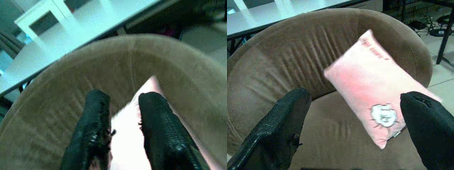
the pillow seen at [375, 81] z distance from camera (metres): 0.521
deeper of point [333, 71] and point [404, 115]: point [333, 71]
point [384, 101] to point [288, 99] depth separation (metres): 0.422
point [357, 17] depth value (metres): 0.630
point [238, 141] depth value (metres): 0.474
